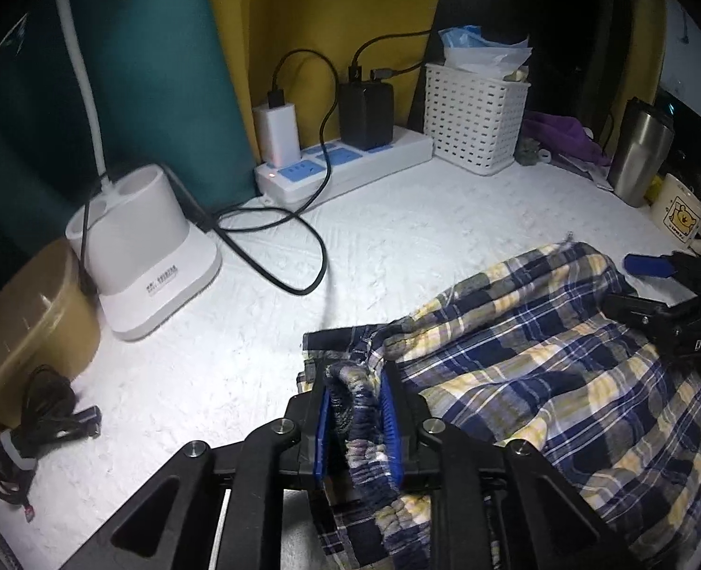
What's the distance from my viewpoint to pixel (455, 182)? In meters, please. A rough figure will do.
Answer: I'd say 0.27m.
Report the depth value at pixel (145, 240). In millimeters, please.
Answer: Estimated at 170mm.
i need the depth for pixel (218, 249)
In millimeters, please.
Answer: Its depth is about 203mm.
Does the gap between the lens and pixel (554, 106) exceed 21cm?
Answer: Yes
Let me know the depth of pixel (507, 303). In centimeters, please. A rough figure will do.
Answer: 14cm or so.
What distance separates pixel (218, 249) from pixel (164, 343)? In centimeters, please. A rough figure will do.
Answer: Looks like 8cm.
